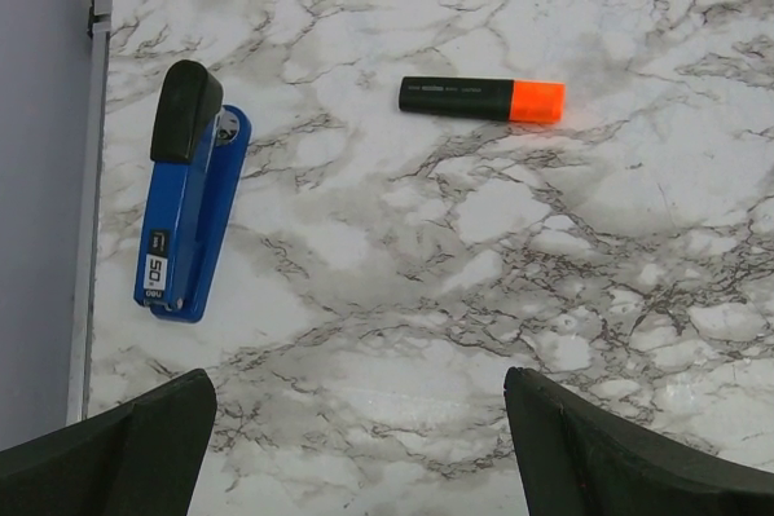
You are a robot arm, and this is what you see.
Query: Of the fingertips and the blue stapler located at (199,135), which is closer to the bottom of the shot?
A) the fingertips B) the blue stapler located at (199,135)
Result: A) the fingertips
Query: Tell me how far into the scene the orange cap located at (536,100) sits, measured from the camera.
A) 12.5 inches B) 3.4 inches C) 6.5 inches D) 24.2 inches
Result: A) 12.5 inches
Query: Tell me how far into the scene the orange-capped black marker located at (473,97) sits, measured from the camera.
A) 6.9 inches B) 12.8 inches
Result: B) 12.8 inches
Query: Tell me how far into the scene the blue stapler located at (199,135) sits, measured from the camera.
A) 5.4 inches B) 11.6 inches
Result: B) 11.6 inches
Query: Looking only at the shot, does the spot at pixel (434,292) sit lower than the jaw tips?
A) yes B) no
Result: B) no
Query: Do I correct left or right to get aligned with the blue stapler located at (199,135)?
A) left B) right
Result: A) left
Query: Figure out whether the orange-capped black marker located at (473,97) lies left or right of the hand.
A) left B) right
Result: B) right
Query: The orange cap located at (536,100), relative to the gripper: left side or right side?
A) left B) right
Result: B) right
